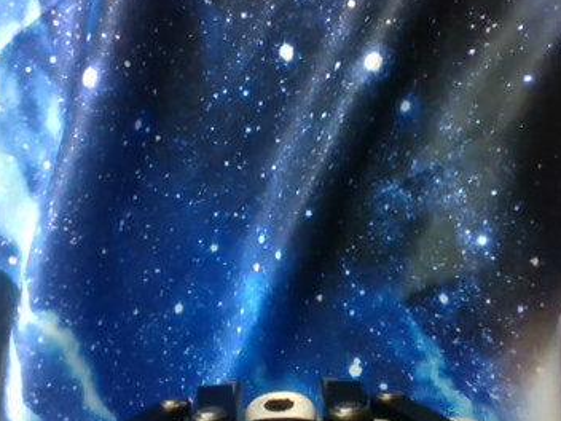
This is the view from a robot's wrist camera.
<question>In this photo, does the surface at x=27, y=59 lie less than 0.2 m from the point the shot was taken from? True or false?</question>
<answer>false</answer>
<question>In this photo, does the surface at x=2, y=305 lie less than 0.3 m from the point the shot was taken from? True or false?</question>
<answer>false</answer>
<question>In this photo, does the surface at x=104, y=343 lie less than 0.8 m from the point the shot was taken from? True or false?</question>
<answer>true</answer>
